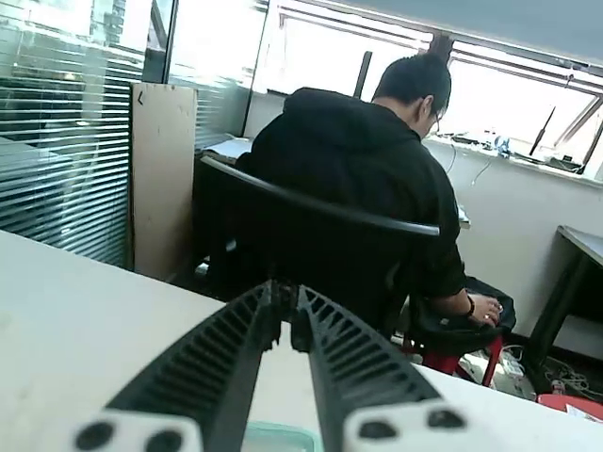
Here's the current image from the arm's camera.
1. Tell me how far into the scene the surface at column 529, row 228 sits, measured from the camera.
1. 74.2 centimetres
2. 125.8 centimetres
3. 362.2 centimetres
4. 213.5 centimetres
4
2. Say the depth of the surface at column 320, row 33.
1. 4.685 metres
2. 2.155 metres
2
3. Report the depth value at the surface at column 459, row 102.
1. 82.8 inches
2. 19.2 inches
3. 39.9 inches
1
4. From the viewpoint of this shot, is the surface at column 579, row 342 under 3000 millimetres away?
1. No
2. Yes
2
